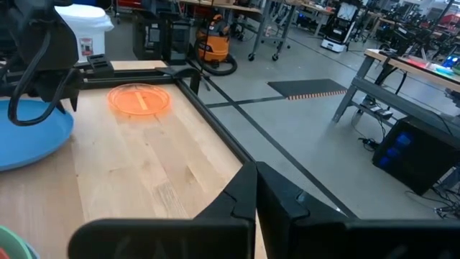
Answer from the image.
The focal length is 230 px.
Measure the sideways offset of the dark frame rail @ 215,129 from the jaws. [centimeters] Left by 4.8 centimeters.
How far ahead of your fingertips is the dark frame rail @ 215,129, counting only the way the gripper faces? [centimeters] 42.0 centimeters.
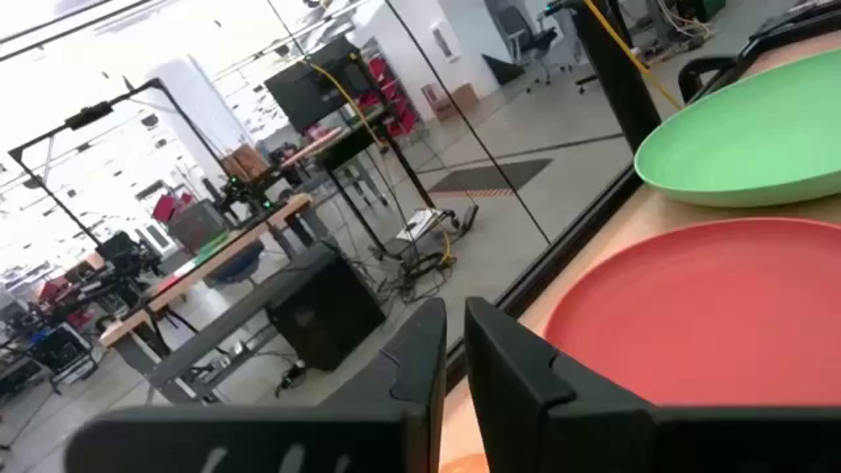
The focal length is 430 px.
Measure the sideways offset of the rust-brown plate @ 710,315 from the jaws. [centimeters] Right by 16.3 centimeters.
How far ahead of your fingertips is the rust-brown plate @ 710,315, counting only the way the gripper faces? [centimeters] 12.9 centimeters.
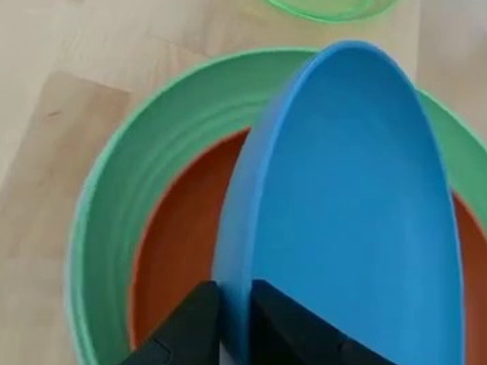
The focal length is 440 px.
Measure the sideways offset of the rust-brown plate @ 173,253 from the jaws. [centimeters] Left by 1.8 centimeters.
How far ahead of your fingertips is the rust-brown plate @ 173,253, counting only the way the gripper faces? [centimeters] 10.1 centimeters.
